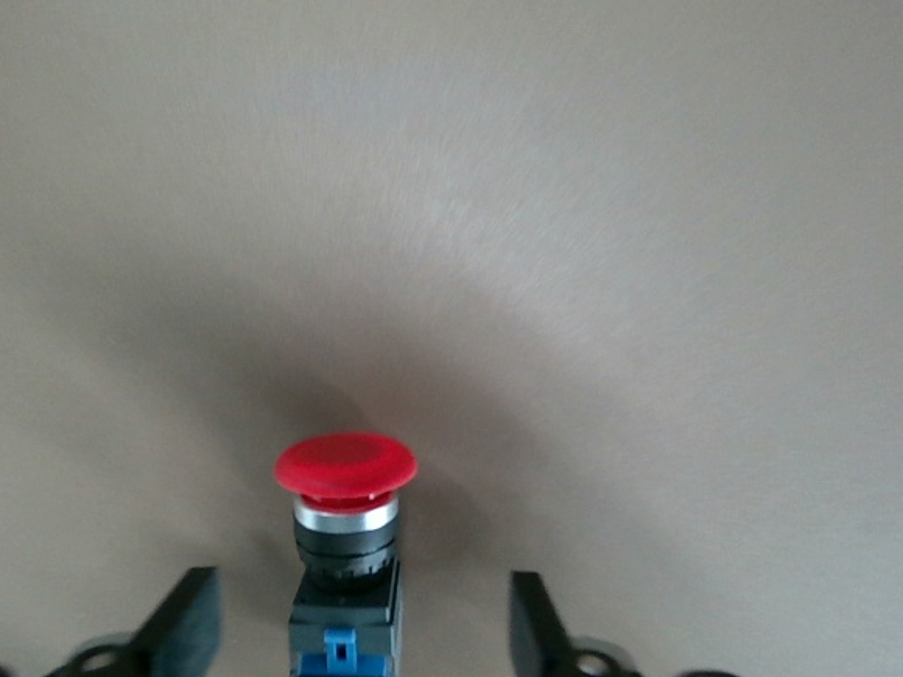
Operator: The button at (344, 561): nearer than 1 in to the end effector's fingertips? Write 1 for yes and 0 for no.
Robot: 1
